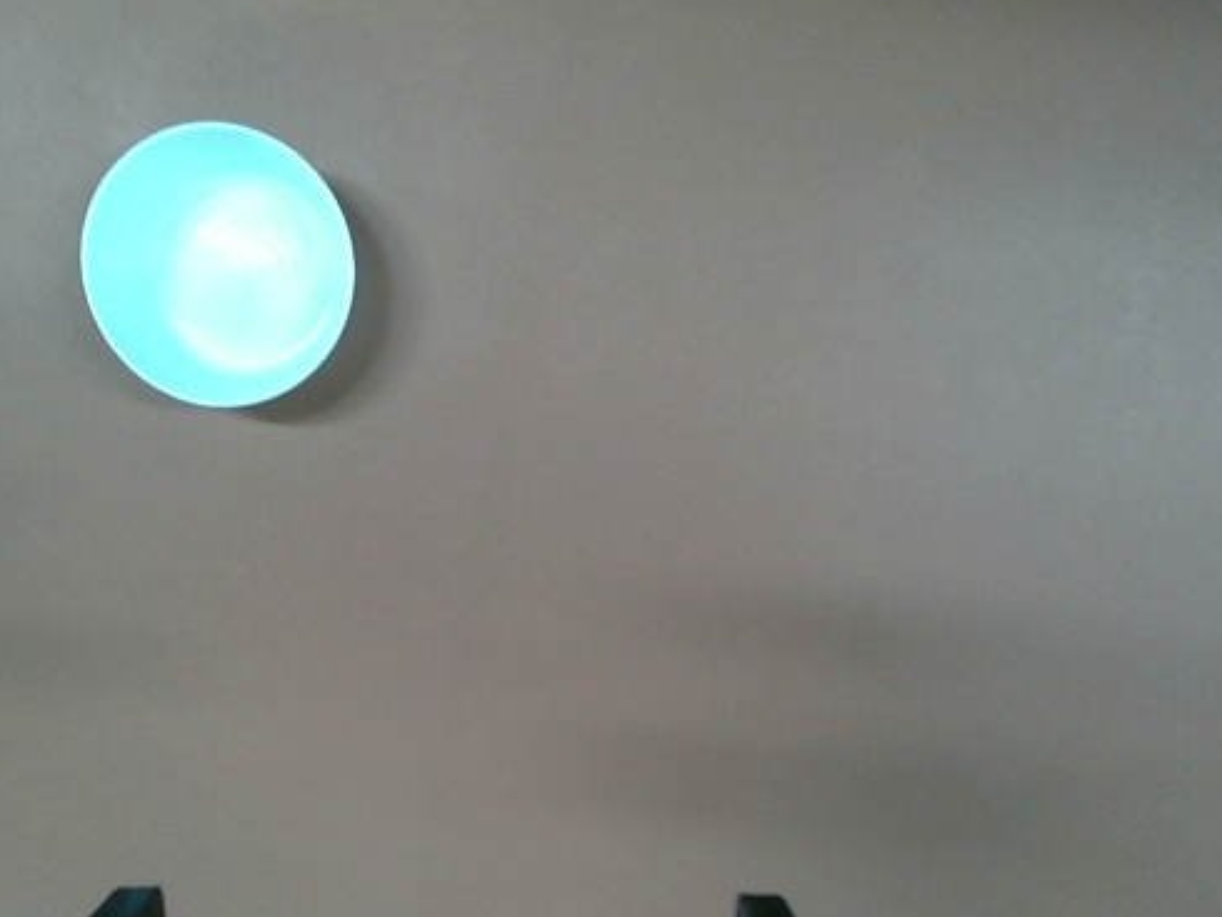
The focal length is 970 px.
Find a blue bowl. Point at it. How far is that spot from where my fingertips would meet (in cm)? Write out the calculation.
Where the fingertips would meet: pixel (459, 915), depth ≈ 16.4 cm
Blue bowl: pixel (213, 248), depth ≈ 45.4 cm
Ahead = object depth − fingertip depth = 45.4 − 16.4 = 29.0 cm
Right of the fingertips ≈ -13.5 cm
Down from the fingertips ≈ -20.8 cm
Straight-line distance = √(ahead² + right² + down²) = √(29.0² + (-13.5)² + (-20.8)²) = 38.2 cm
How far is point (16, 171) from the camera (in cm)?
45.3
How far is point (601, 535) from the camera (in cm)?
48.7
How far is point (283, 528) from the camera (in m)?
0.488
